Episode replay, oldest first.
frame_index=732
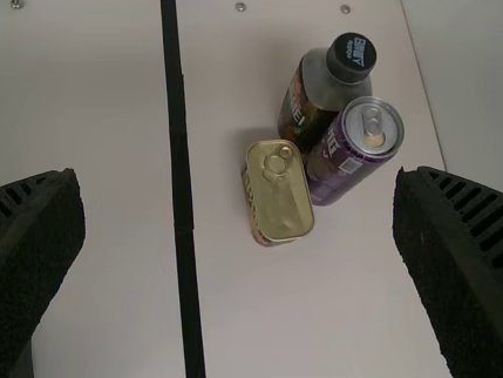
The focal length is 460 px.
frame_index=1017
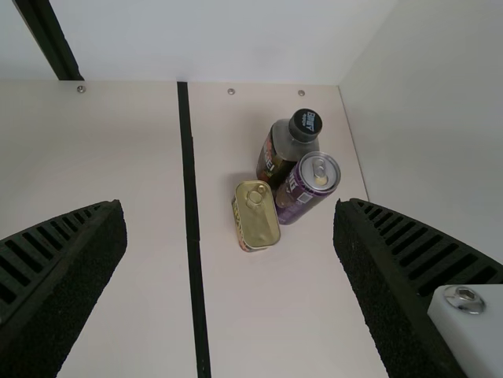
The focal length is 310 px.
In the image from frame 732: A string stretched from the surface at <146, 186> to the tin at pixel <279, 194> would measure 13.7cm.
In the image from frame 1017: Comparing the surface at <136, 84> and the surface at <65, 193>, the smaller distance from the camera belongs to the surface at <65, 193>.
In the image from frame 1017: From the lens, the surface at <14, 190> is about 43.9cm away.
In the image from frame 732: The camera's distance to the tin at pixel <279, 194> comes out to 44.9cm.
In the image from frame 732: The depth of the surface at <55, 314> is 43.2cm.
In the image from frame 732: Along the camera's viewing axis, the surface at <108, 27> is 52.2cm out.
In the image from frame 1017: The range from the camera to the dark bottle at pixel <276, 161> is 42.5cm.
